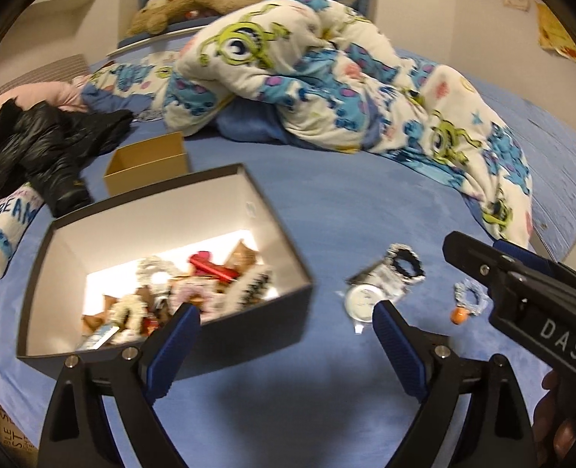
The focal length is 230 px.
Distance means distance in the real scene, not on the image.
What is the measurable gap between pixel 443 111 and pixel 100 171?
1090mm

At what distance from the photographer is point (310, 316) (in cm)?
27.3

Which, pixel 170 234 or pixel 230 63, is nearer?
pixel 170 234

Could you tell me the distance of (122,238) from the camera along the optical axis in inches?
10.93

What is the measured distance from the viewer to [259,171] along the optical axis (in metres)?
0.524

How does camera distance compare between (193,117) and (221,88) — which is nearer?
(221,88)

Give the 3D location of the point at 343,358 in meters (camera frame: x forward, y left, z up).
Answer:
(0.233, -0.063, -0.141)

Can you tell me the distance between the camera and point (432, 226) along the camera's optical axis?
15.95 inches

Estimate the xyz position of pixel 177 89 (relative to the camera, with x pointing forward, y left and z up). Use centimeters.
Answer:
(52.2, 31.6, 41.7)

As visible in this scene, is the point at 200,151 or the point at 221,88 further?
the point at 200,151

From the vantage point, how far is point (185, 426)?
163mm

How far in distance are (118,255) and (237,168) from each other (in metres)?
0.228

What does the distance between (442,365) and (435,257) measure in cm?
35.0

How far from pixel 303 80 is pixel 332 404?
0.716 metres

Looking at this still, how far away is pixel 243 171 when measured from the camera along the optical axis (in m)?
0.296

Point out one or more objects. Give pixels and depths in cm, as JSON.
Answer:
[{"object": "dark box", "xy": [232, 334], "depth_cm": 16.2}, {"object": "blue bed cover", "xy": [354, 197], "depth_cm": 46.1}, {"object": "smaller tan box", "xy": [149, 167], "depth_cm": 41.3}]

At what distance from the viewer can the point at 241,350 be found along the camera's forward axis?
19.6 centimetres

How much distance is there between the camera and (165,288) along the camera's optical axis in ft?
0.896
